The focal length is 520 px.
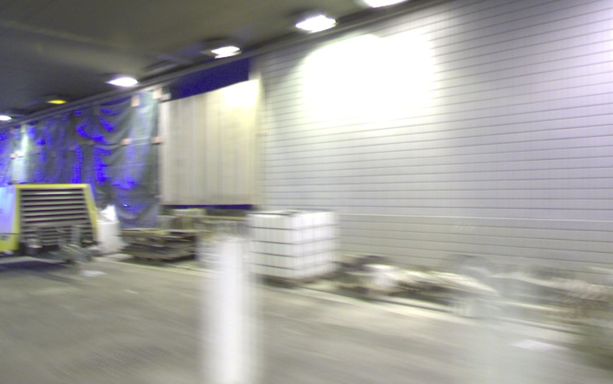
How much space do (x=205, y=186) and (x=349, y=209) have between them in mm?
4383

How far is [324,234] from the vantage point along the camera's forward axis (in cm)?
885

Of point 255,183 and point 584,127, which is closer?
point 584,127

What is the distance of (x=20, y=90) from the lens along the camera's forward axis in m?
16.0

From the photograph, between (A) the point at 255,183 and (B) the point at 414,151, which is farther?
(A) the point at 255,183

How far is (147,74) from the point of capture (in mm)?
13971

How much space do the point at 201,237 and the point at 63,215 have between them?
2.69 metres

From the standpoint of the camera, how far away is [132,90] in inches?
581

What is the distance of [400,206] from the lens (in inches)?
325

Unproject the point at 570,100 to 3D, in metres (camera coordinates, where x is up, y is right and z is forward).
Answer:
(1.11, 3.31, 6.24)

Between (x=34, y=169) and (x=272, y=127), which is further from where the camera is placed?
(x=34, y=169)

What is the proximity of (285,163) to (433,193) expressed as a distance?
3481 millimetres

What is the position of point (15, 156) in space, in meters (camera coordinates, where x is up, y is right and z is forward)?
(1.33, -10.92, 21.33)

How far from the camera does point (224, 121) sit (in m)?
11.7

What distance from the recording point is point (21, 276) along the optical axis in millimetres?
10416

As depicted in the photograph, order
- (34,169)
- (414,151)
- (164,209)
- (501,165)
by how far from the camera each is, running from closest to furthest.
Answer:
1. (501,165)
2. (414,151)
3. (164,209)
4. (34,169)

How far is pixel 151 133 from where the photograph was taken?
14.1 meters

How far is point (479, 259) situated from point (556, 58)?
9.00 feet

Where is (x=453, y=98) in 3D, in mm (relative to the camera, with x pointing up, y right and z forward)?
(1347, 2173, 7535)

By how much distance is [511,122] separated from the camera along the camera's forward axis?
6.85 meters

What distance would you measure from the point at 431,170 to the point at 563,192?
6.71 feet

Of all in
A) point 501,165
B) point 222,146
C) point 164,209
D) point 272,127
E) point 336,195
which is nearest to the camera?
point 501,165

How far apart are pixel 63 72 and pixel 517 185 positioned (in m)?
11.5
